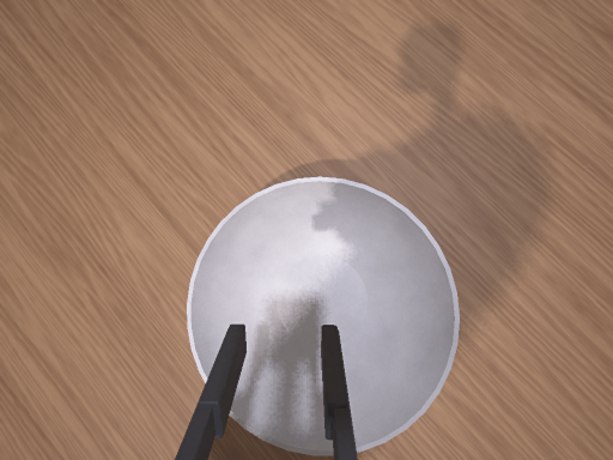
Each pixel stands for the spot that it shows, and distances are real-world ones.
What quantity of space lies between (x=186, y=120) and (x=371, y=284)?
0.224 meters

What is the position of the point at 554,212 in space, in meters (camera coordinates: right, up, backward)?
(0.196, 0.014, -0.245)

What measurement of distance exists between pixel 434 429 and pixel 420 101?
0.873ft

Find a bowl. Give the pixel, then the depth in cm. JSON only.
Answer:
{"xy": [316, 279], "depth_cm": 25.8}

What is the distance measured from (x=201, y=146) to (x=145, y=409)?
0.776 feet

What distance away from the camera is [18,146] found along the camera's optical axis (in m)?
0.309

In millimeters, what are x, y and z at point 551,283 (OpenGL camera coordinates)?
(190, -41, -241)

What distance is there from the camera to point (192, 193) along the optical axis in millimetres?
282

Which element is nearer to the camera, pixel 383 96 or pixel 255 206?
pixel 255 206

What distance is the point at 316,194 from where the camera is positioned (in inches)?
9.04

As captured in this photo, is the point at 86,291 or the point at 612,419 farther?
the point at 86,291

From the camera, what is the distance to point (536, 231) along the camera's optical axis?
0.804ft

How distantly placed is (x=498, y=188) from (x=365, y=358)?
17.3 cm

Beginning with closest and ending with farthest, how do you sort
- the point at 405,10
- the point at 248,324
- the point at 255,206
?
1. the point at 255,206
2. the point at 248,324
3. the point at 405,10

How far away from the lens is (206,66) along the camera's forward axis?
0.292 meters

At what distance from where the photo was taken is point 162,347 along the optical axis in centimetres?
27.3

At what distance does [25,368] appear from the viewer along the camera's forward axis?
0.286m

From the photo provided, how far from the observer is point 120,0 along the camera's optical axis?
31.0 cm
